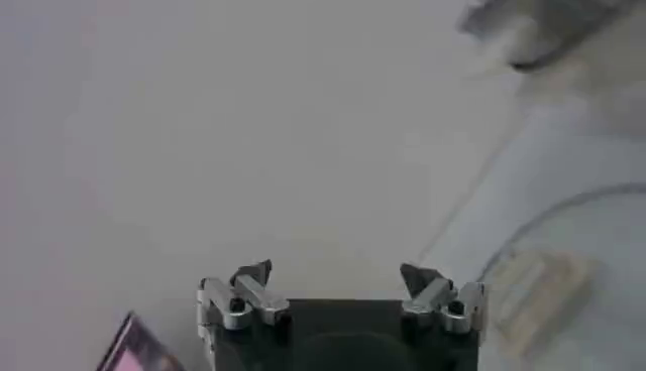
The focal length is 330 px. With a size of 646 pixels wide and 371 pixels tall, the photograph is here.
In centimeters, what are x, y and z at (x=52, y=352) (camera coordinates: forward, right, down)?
(78.5, -63.5, 39.6)

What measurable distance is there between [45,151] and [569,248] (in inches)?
36.36

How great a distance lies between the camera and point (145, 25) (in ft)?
2.091

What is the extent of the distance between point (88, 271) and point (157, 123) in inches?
15.08

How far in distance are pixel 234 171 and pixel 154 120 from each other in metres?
0.193

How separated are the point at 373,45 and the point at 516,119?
0.920 feet

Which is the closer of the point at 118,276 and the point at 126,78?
the point at 126,78

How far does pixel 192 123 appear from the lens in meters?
0.673

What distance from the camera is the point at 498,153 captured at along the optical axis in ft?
1.817

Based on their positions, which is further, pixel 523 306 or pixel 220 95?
pixel 220 95

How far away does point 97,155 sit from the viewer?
0.702 m

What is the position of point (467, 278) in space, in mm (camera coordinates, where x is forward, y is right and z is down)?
(476, 211, 134)

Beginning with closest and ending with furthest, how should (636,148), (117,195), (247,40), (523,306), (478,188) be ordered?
(636,148) → (523,306) → (478,188) → (247,40) → (117,195)

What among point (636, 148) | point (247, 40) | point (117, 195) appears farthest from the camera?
point (117, 195)

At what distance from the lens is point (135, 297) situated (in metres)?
0.750

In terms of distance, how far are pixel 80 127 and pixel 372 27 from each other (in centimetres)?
62.9

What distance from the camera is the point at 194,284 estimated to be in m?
0.731

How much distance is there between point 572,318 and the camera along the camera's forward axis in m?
0.295

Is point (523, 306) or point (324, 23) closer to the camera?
point (523, 306)

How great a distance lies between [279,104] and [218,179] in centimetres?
20.1

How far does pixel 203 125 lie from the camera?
673mm

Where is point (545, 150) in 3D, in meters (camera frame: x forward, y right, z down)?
(0.439, 0.299, -0.046)

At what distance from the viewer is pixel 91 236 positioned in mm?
735
